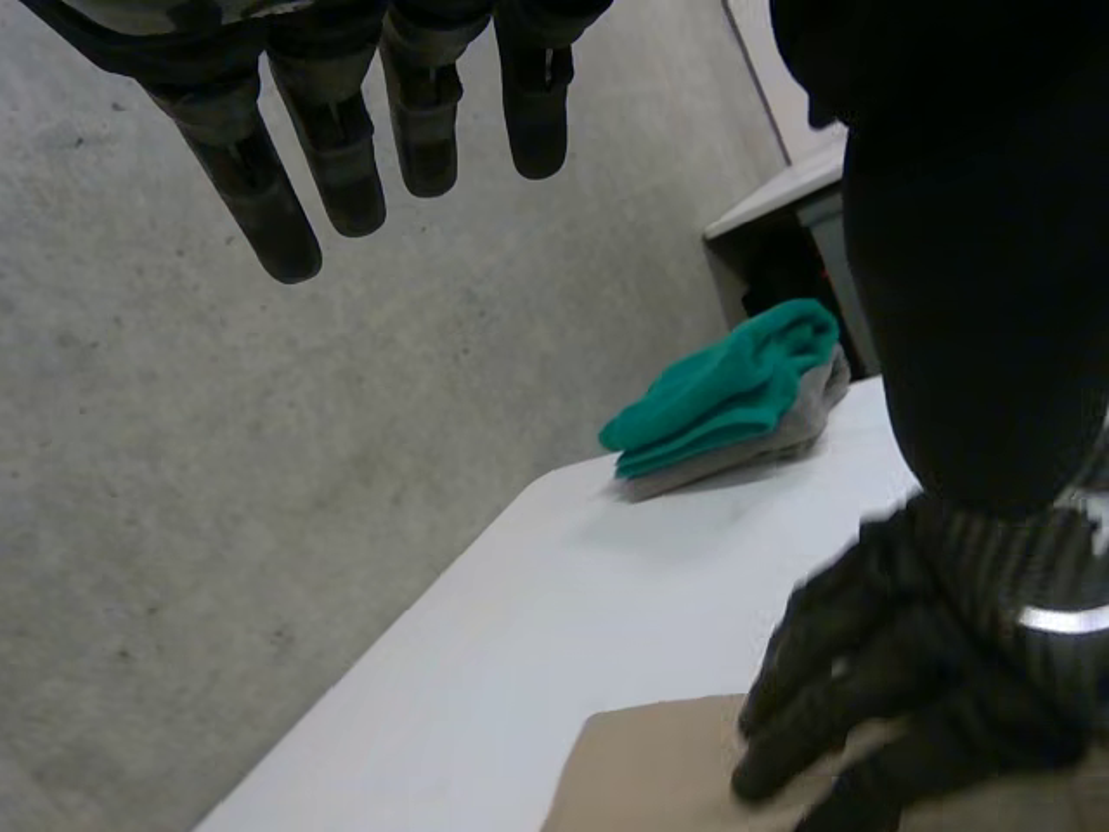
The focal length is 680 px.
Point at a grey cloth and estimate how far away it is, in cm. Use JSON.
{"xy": [822, 389], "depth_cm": 63.5}
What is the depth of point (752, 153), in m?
2.24
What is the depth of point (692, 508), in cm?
63.7
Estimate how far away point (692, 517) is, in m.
0.62
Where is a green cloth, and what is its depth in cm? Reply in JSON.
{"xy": [725, 394], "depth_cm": 61.7}
